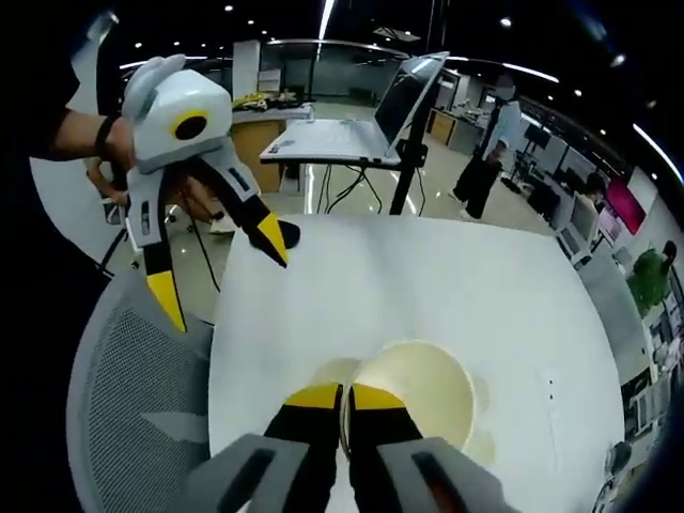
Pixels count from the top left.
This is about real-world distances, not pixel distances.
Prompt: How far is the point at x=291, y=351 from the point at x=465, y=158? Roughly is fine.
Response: The distance separating the point at x=291, y=351 and the point at x=465, y=158 is roughly 4509 mm.

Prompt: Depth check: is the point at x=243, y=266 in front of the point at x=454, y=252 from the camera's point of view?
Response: Yes

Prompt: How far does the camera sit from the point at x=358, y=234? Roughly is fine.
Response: The camera is separated from the point at x=358, y=234 by 463 mm.

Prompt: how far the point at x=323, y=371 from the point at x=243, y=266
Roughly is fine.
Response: The distance of the point at x=323, y=371 from the point at x=243, y=266 is about 261 mm.

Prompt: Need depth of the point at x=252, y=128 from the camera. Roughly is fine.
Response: The point at x=252, y=128 has a depth from the camera of 1268 mm.

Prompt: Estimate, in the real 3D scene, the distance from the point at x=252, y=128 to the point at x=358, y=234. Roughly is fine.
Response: The distance separating the point at x=252, y=128 and the point at x=358, y=234 is roughly 1419 mm.

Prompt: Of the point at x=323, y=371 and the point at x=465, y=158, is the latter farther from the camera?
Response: Yes

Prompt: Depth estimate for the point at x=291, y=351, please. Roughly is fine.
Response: The range from the camera to the point at x=291, y=351 is 295 mm.

